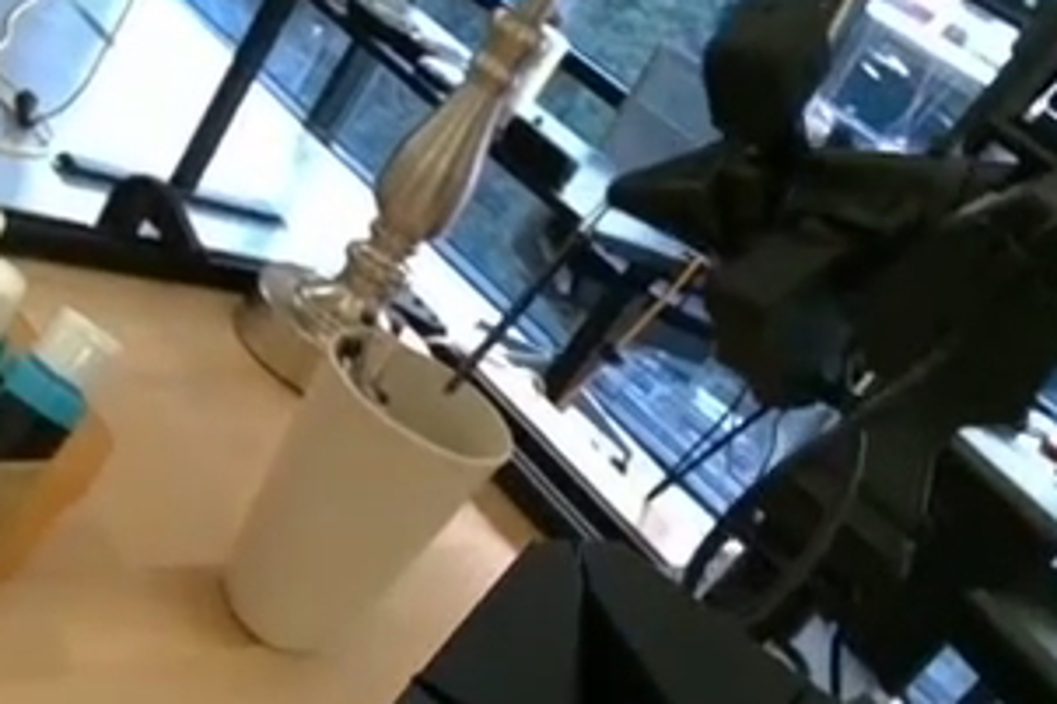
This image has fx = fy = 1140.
Q: In standard image pixel coordinates, would the check x(the white-capped blue bottle @ (19,429)) < x(the pale round cup) pass?
A: yes
Q: If the white-capped blue bottle @ (19,429) and the pale round cup were both pushed rightward across the camera's view, which of the pale round cup or the white-capped blue bottle @ (19,429) would be in the lead?
A: the pale round cup
